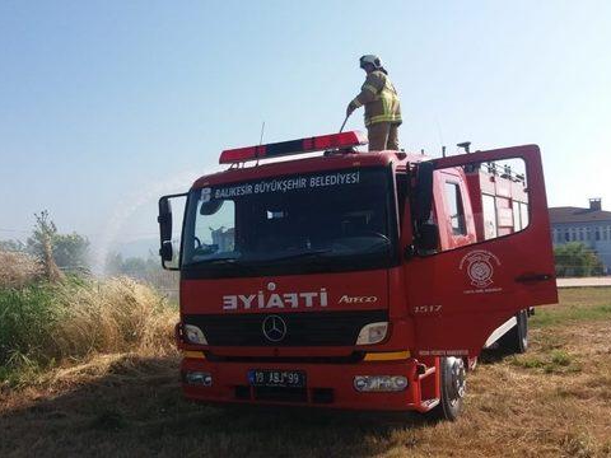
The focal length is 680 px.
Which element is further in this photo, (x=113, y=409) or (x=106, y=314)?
(x=106, y=314)

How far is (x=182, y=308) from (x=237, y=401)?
0.94 metres

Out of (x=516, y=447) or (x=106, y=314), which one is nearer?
(x=516, y=447)

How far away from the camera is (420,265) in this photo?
5.30 metres

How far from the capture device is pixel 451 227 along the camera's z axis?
616 cm

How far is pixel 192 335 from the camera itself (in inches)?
231

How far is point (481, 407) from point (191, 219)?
342cm

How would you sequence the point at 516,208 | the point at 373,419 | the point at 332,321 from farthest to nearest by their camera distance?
the point at 516,208 > the point at 373,419 > the point at 332,321

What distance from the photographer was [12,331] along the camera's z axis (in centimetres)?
934

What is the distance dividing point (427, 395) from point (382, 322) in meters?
0.79

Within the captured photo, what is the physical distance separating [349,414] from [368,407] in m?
0.67

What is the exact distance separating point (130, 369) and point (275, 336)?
4238 millimetres

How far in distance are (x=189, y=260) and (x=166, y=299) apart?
562 centimetres

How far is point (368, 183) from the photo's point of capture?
5488mm

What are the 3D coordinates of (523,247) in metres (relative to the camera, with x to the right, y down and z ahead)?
(1.62, 0.14, 5.11)

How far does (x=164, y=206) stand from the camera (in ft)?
21.5

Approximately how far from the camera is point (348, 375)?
520 cm

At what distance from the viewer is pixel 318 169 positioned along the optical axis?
18.8ft

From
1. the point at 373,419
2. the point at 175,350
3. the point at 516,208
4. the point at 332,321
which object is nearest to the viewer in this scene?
the point at 332,321

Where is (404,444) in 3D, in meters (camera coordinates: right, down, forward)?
(0.81, 1.78, 5.66)

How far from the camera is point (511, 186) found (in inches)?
351

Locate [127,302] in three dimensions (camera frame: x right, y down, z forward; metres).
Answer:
(-2.77, 1.14, 10.51)
